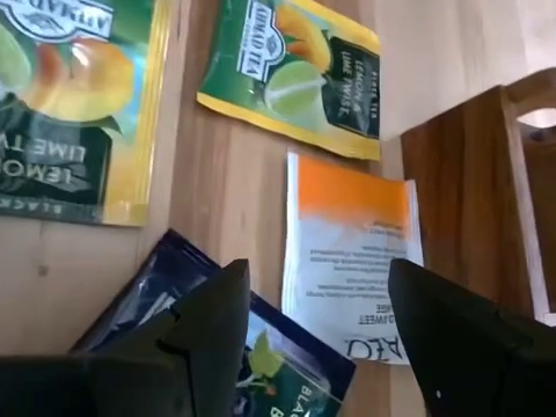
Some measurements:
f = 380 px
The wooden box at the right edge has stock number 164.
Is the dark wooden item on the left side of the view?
No, the dark wooden item is on the right side.
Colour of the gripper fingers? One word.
Black
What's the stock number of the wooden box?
Stock number 164
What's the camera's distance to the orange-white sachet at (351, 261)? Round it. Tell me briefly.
Its depth is about 14 centimetres.
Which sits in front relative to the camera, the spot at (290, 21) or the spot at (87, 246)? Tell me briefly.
I'd say the spot at (87, 246).
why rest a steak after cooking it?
Resting helps the meat hold on to its juices when it's cut.
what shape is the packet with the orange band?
It's rectangular.
